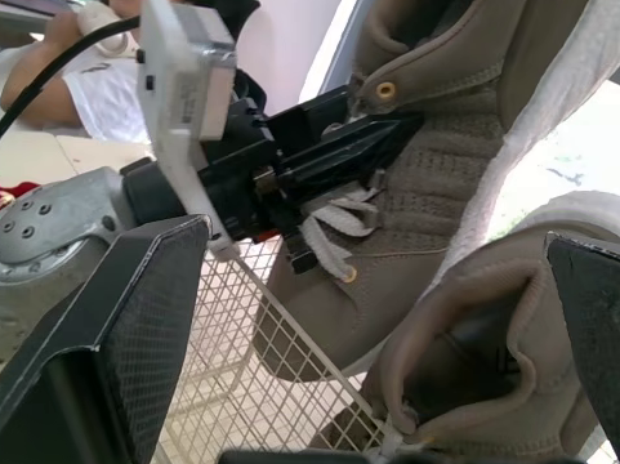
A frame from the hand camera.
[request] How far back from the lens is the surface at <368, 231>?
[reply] 22 centimetres
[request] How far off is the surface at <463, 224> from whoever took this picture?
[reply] 20 centimetres
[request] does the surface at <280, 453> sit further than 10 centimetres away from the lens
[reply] nope
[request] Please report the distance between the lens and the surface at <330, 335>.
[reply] 24 centimetres
